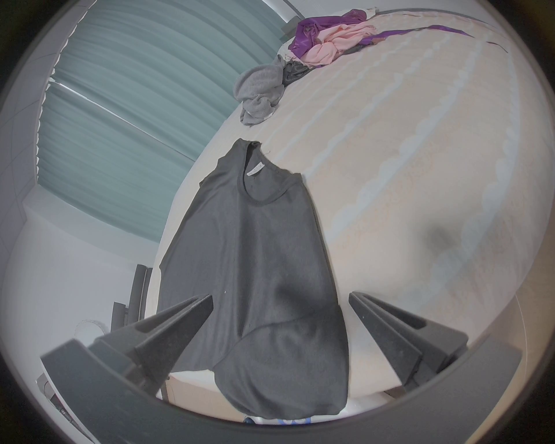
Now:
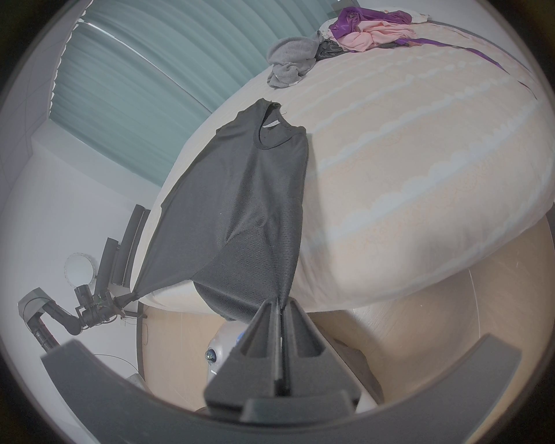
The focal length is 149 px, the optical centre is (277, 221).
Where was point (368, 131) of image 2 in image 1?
[385, 158]
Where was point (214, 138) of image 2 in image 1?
[198, 193]
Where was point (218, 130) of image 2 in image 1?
[201, 183]
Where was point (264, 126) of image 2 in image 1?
[247, 172]
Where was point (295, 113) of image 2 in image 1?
[280, 151]
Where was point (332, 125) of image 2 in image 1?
[334, 158]
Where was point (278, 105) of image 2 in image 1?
[258, 143]
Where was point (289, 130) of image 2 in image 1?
[279, 178]
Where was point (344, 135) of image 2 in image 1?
[355, 170]
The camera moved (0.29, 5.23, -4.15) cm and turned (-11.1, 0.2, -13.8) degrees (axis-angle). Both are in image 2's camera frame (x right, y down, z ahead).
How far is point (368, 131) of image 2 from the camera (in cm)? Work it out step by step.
In image 1: (385, 158)
Lens distortion: too large to triangulate
Depth by eye ≈ 13.8 cm
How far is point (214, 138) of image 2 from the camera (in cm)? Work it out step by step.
In image 1: (198, 193)
Lens distortion: too large to triangulate
Depth by eye ≈ 40.6 cm
